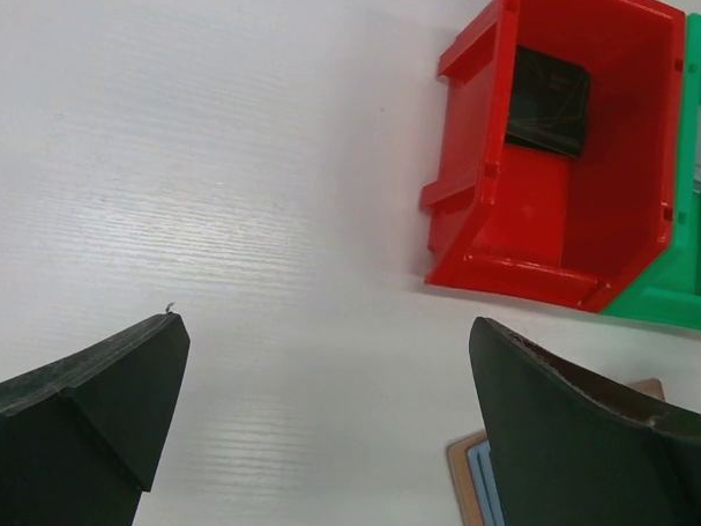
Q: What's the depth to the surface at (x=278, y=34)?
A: 30.3 centimeters
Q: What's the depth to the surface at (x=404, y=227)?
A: 31.7 centimeters
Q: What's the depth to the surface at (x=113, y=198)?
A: 27.0 centimeters
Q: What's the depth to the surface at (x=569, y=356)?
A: 34.6 centimeters
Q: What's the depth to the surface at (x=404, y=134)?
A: 32.1 centimeters
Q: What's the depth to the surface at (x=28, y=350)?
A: 25.3 centimeters
